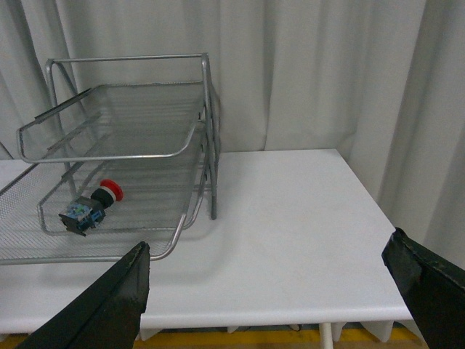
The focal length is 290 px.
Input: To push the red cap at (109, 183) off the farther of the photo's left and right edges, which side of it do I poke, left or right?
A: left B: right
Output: A
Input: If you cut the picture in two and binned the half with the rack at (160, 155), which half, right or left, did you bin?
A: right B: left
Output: B
